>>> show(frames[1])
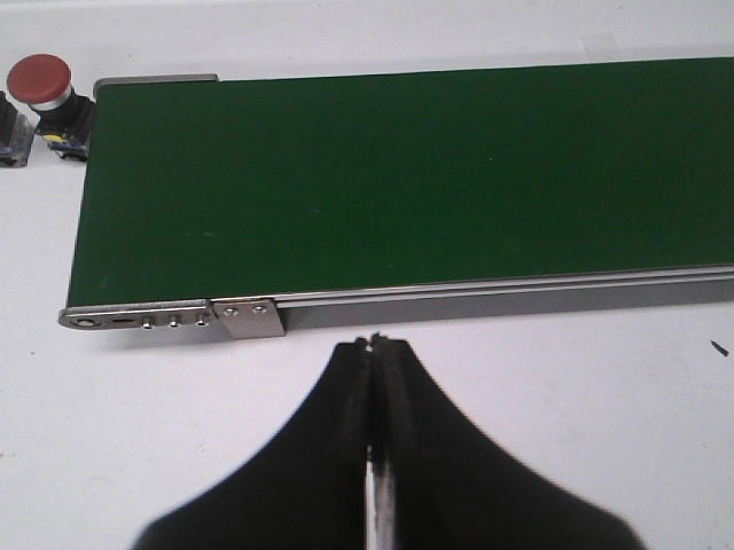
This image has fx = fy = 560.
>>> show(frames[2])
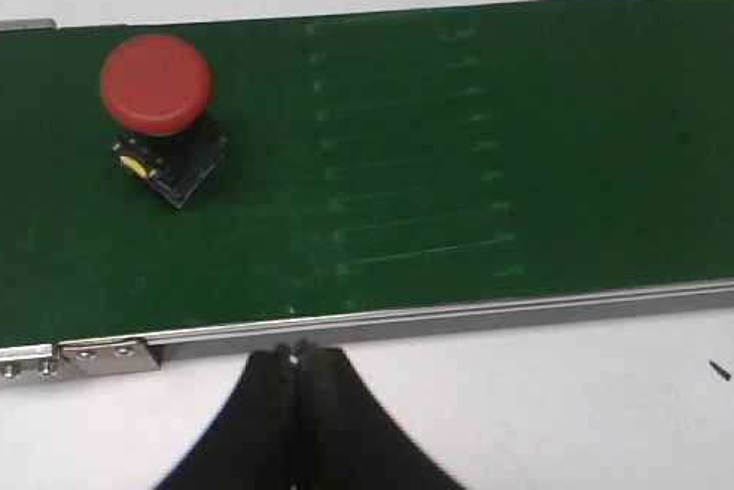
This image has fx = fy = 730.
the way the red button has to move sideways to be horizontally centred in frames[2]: right.
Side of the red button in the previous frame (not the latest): left.
